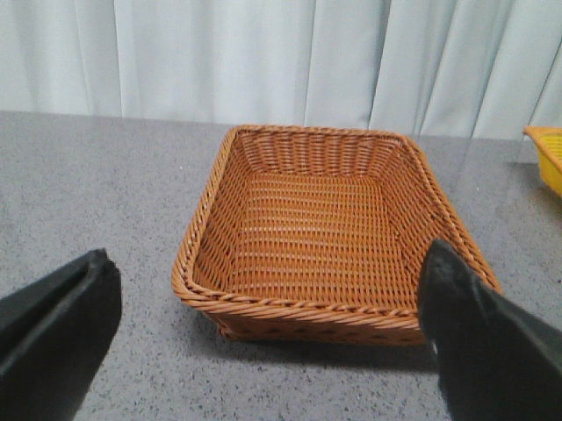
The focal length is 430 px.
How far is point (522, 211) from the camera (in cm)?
55.4
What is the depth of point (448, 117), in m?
0.767
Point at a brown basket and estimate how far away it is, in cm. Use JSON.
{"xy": [317, 221], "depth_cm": 48.6}
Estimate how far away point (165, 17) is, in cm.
66.7
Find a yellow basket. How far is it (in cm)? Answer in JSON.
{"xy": [547, 138], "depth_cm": 61.9}
